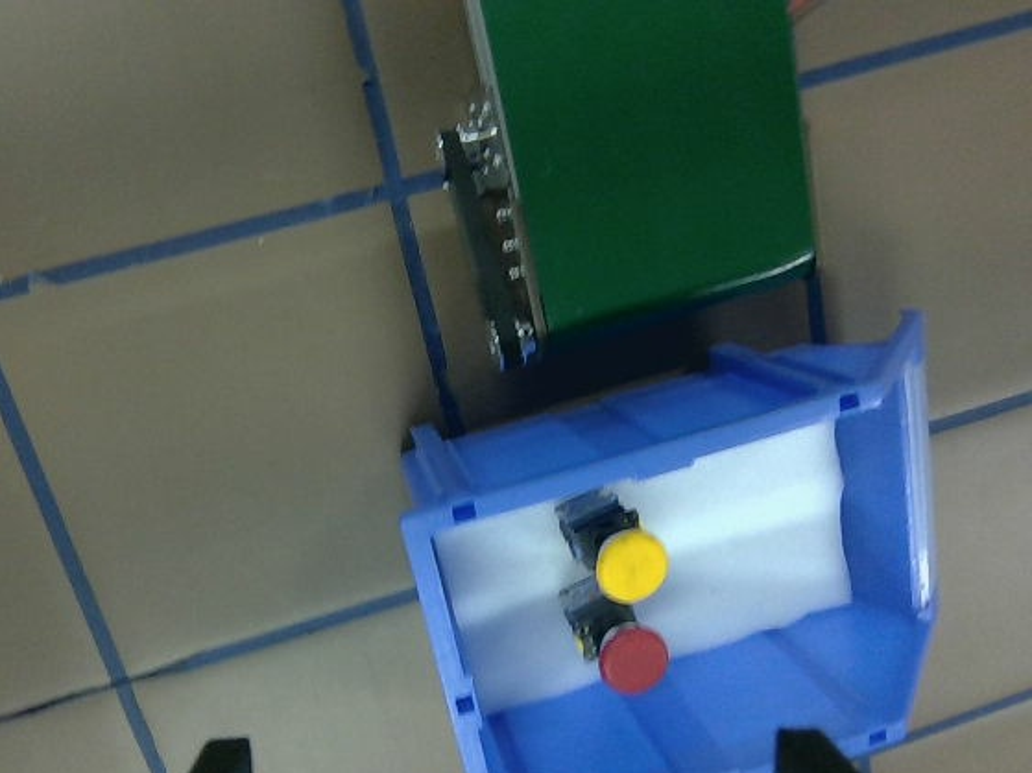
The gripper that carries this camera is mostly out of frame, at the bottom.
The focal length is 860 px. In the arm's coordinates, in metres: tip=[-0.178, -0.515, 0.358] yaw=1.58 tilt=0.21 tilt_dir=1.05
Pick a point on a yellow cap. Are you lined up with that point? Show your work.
Yellow cap: at (632, 561)
Where the gripper would land: (352, 413)
Error right in the image ≈ 0.144 m
Error up in the image ≈ -0.078 m
Image right, in the arm's axes = (cos(yaw), sin(yaw)) = (cos(1.58), sin(1.58)) = (-0.009, 1.000)
Image up, in the arm's axes = (-sin(yaw), cos(yaw)) = (-1.000, -0.009)
Move = error right · image right + error up · image up = 0.144 · (-0.009, 1.000) + (-0.078) · (-1.000, -0.009) = (0.077, 0.145) m
New position = tip + move = (-0.178, -0.515) + (0.077, 0.145) = (-0.101, -0.370) m
Length of the move = √(0.077² + 0.145²) = 0.164 m
Lined up (within 0.02 m)? 0.164 ≥ 0.02, so no
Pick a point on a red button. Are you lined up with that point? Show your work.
Red button: at (636, 655)
Where the gripper would land: (352, 413)
Error right in the image ≈ 0.150 m
Error up in the image ≈ -0.137 m
Image right, in the arm's axes = (cos(yaw), sin(yaw)) = (cos(1.58), sin(1.58)) = (-0.009, 1.000)
Image up, in the arm's axes = (-sin(yaw), cos(yaw)) = (-1.000, -0.009)
Move = error right · image right + error up · image up = 0.150 · (-0.009, 1.000) + (-0.137) · (-1.000, -0.009) = (0.136, 0.151) m
New position = tip + move = (-0.178, -0.515) + (0.136, 0.151) = (-0.042, -0.364) m
Length of the move = √(0.136² + 0.151²) = 0.203 m
Lined up (within 0.02 m)? 0.203 ≥ 0.02, so no
